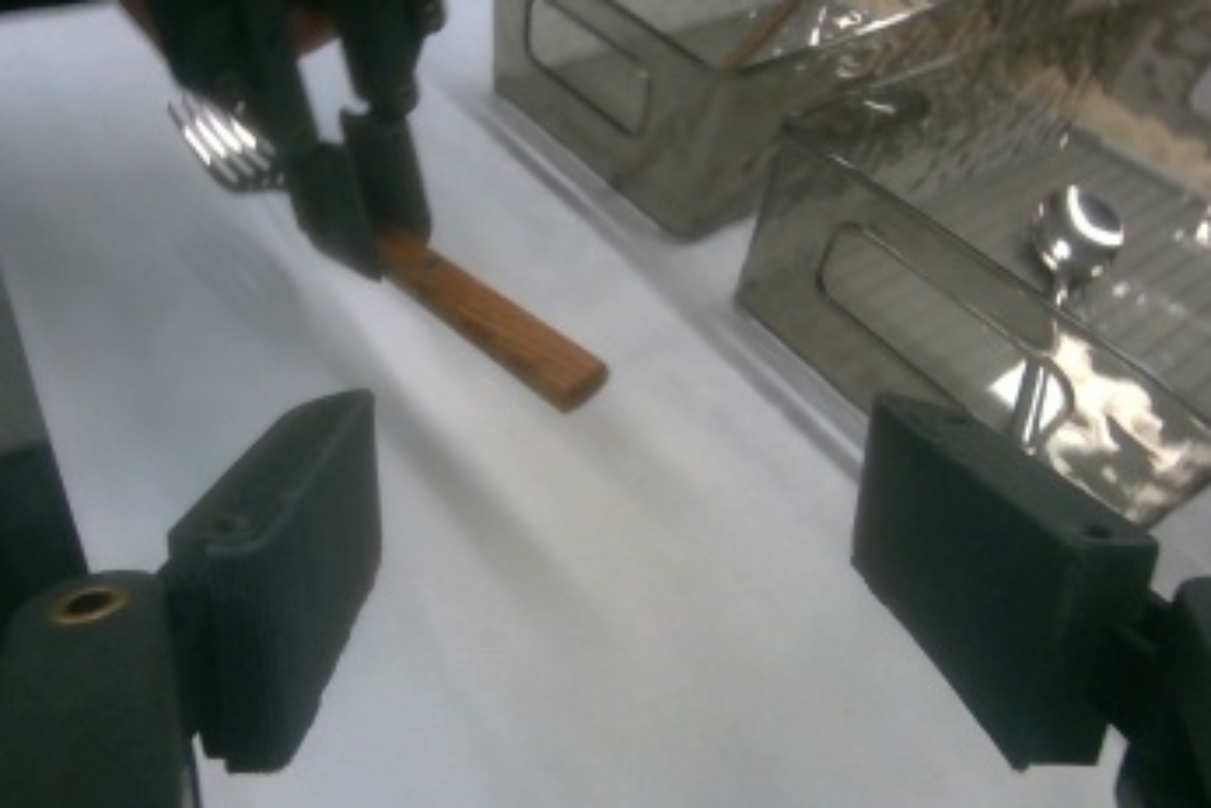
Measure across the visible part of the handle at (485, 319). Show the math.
Physical span ≈ 1.5 cm
Edge pixels: (470, 341), (503, 295)
Span in pixels = √((503 − 470)² + (341 − 295)²) = 57 px
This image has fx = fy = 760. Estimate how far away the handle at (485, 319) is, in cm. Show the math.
Distance = focal length × physical span / span in pixels = 760 × 1.5 / 57 = 20.0 cm
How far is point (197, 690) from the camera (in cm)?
6.8
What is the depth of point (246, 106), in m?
0.181
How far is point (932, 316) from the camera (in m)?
0.224
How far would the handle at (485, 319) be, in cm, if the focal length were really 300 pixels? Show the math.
Distance = focal length × physical span / span in pixels = 300 × 1.5 / 57 = 7.9 cm
